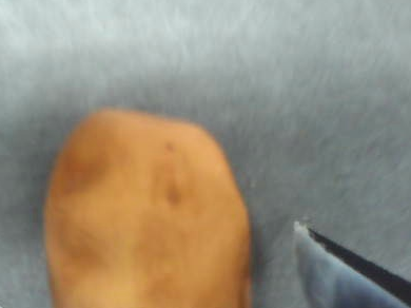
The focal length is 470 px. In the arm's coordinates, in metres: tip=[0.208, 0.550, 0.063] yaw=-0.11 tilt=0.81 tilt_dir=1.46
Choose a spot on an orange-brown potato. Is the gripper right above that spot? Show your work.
Orange-brown potato: pixel (141, 199)
Going straight down, the gripper lands at: (138, 236)
Offset right in the image ≈ 0.001 m
Offset up in the image ≈ 0.004 m
Image right, in the arm's axes = (cos(yaw), sin(yaw)) = (cos(-0.11), sin(-0.11)) = (0.994, -0.110)
Image up, in the arm's axes = (-sin(yaw), cos(yaw)) = (0.110, 0.994)
Move = offset right × image right + offset up × image up = 0.001 × (0.994, -0.110) + 0.004 × (0.110, 0.994) = (0.001, 0.004) m
New position = tip + move = (0.208, 0.550) + (0.001, 0.004) = (0.209, 0.554) m
Length of the move = √(0.001² + 0.004²) = 0.004 m
Lined up (within 0.02 m)? 0.004 < 0.02, so yes
